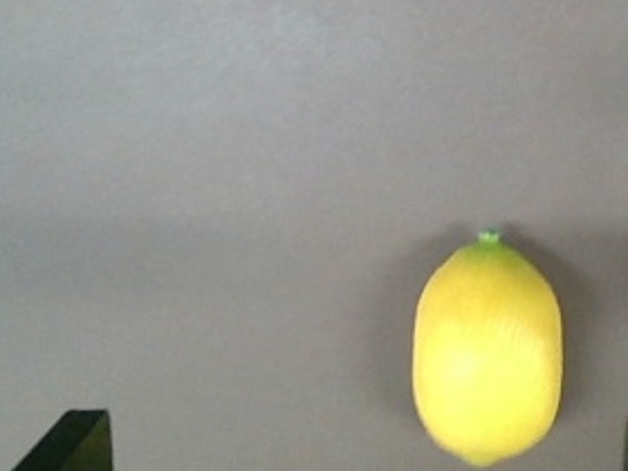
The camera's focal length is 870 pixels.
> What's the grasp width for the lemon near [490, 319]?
It's about 5.8 cm across.
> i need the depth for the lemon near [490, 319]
Looks like 33.3 cm.
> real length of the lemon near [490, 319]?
around 9.3 cm
